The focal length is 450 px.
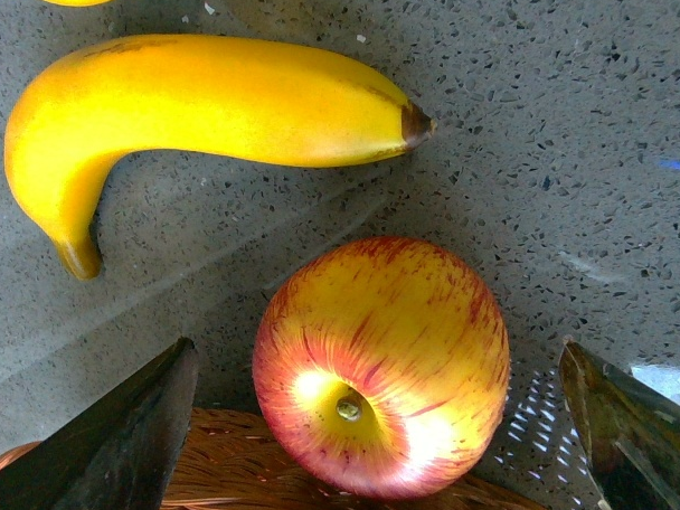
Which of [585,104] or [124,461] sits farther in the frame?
[585,104]

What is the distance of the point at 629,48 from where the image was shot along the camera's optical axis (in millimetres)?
119

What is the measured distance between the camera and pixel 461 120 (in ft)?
0.461

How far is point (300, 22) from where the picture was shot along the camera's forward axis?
0.491 ft

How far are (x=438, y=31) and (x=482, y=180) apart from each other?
47 mm

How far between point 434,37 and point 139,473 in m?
0.135

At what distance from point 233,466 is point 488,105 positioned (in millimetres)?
143

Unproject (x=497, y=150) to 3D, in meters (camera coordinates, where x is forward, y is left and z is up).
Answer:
(0.139, -0.049, 0.032)

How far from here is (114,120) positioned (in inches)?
5.71

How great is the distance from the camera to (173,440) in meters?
0.087

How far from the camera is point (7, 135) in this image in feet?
0.573

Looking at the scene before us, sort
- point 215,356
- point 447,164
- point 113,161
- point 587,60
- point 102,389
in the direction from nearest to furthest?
point 587,60, point 447,164, point 113,161, point 215,356, point 102,389

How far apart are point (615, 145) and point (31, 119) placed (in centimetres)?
19.4

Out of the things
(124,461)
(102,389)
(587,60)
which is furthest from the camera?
(102,389)

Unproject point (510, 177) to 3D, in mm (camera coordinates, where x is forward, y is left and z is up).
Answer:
(140, -53, 24)

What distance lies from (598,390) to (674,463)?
18 mm

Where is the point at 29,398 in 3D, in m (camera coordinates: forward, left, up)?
(0.316, 0.225, -0.104)

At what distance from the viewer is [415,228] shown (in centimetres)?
15.8

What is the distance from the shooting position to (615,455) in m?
0.083

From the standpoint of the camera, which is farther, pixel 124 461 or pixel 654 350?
pixel 654 350

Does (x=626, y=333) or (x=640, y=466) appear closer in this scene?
(x=640, y=466)

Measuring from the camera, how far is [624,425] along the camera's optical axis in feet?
0.264

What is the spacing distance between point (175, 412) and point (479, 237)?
108 mm
